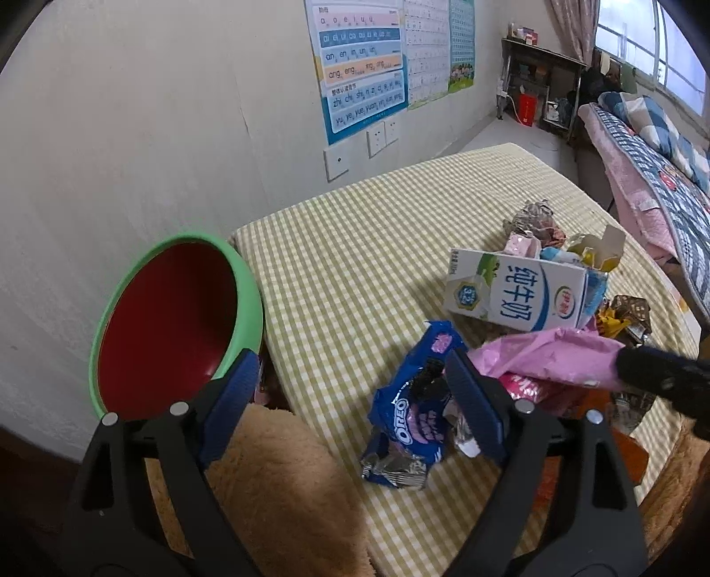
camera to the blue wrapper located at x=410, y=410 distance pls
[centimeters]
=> 16.2cm
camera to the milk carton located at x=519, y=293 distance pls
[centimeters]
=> 16.8cm
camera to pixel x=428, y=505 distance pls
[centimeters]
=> 13.7cm
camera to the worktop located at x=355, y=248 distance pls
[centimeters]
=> 29.6cm
